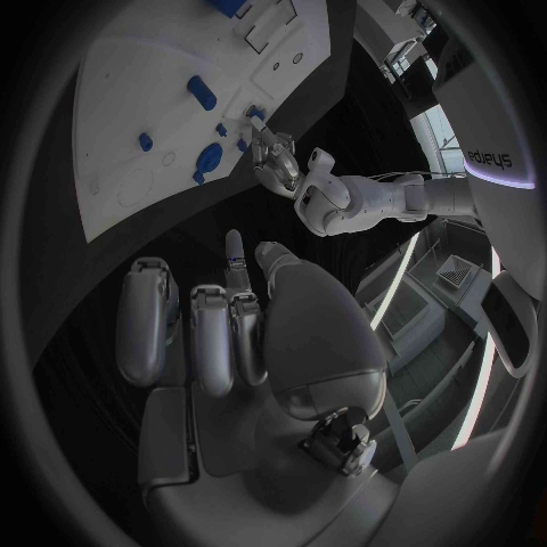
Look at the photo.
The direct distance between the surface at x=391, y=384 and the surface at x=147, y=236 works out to 284 cm.
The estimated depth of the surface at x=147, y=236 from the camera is 30 cm.
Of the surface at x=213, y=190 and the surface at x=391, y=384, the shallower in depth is the surface at x=213, y=190.
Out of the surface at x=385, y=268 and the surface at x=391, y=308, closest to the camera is the surface at x=391, y=308.
